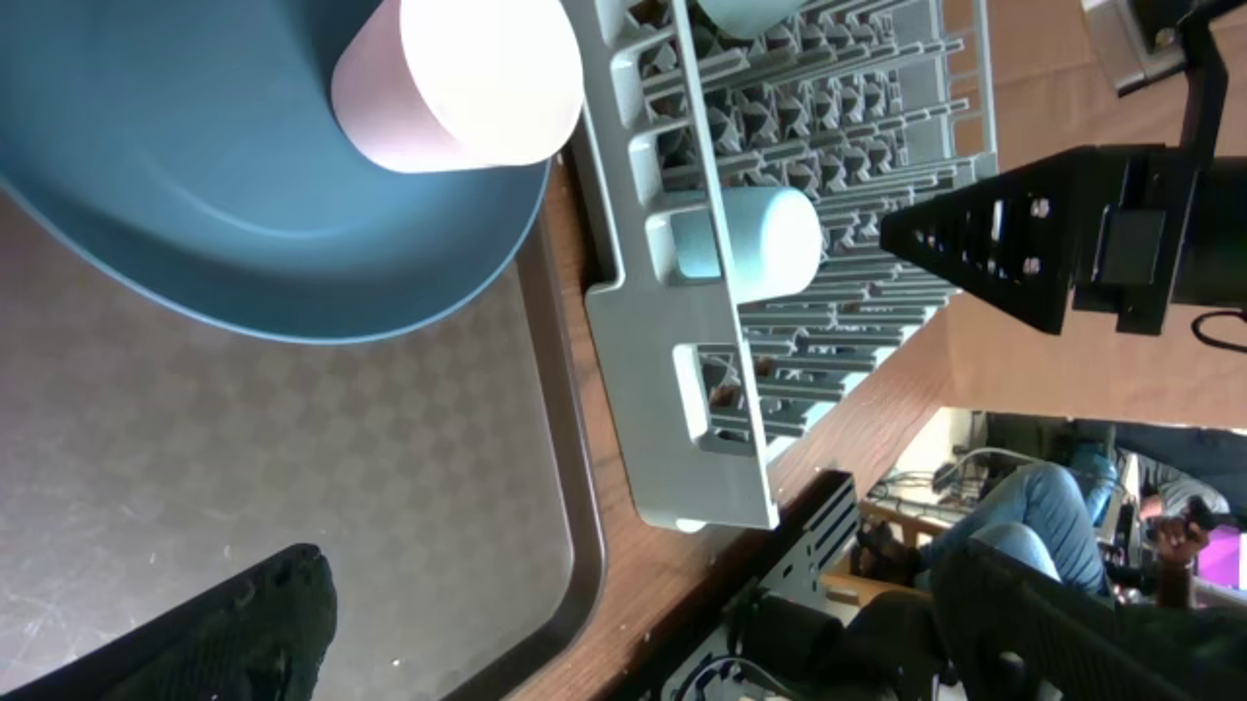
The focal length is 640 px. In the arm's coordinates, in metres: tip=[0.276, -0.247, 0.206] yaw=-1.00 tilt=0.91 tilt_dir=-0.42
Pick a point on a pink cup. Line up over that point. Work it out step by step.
Pink cup: at (456, 94)
Spot straight below the gripper: (219, 433)
Offset right in the image ≈ 0.047 m
Offset up in the image ≈ 0.120 m
Image right, in the arm's axes = (cos(yaw), sin(yaw)) = (cos(-1.00), sin(-1.00)) = (0.540, -0.841)
Image up, in the arm's axes = (-sin(yaw), cos(yaw)) = (0.841, 0.540)
Move = offset right · image right + offset up · image up = 0.047 · (0.540, -0.841) + 0.120 · (0.841, 0.540) = (0.126, 0.025) m
Goal = tip + move = (0.276, -0.247) + (0.126, 0.025) = (0.402, -0.222) m
Distance to move = √(0.126² + 0.025²) = 0.128 m
Lined up before moving (within 0.02 m)? 0.128 ≥ 0.02, so no
